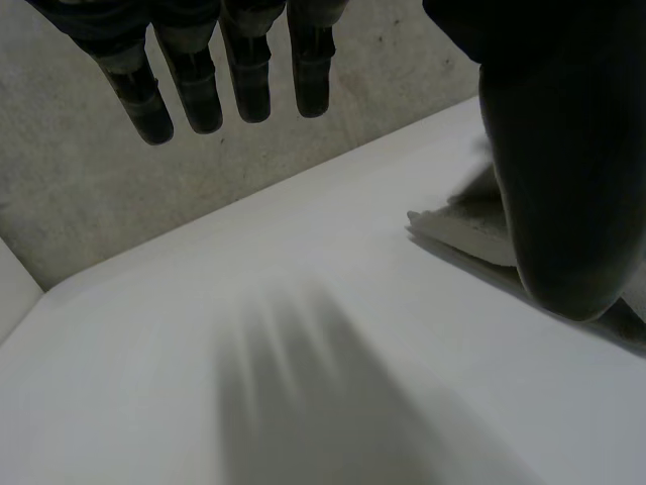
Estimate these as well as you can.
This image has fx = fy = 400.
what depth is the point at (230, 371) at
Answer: 28.5 centimeters
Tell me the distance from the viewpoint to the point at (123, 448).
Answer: 25.3 centimeters
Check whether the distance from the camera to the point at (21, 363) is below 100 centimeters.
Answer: yes
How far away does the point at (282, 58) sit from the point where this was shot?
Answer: 62.6 centimeters
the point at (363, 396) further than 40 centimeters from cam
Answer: no
